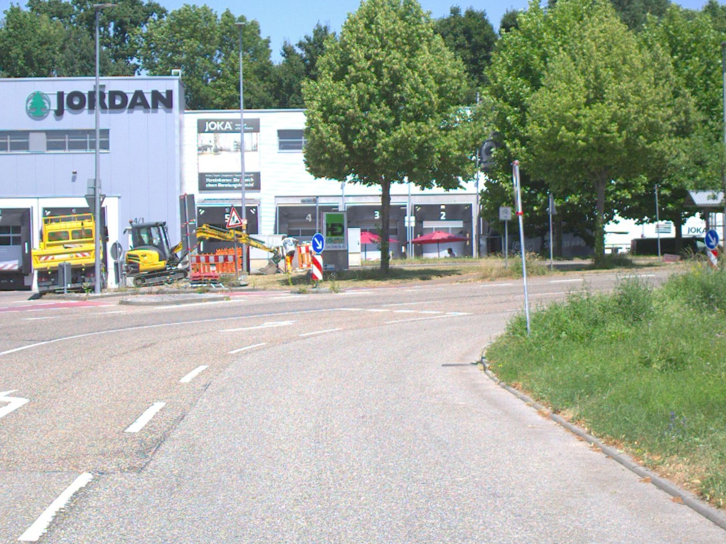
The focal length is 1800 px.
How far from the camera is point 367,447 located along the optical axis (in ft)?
46.8

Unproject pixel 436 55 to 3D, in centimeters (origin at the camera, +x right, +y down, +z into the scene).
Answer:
(251, -739, 6216)

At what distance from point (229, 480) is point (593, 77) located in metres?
51.7

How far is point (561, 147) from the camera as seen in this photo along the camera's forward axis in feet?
210

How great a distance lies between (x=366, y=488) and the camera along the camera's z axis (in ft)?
38.7

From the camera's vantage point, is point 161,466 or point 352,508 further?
point 161,466

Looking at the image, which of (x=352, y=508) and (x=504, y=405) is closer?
(x=352, y=508)

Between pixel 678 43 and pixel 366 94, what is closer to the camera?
pixel 366 94

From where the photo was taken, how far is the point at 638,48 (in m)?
63.1

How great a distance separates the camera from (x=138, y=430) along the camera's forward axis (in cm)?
1532

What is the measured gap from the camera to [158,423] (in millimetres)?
15993

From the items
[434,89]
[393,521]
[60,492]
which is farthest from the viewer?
[434,89]

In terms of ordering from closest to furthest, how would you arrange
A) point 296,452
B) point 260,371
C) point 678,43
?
point 296,452, point 260,371, point 678,43

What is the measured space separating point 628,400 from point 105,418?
15.5 ft

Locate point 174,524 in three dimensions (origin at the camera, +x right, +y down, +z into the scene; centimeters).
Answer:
(-106, 141, 1012)

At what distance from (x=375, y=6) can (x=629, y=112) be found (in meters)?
9.74

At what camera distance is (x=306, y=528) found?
992cm

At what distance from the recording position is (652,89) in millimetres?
63344

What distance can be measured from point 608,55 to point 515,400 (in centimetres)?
4569

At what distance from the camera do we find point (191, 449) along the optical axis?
14.1 metres

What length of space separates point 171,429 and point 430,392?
16.2 ft

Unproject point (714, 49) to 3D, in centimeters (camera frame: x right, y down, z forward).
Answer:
(1432, -904, 7397)

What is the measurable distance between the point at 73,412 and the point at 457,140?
46.1 metres
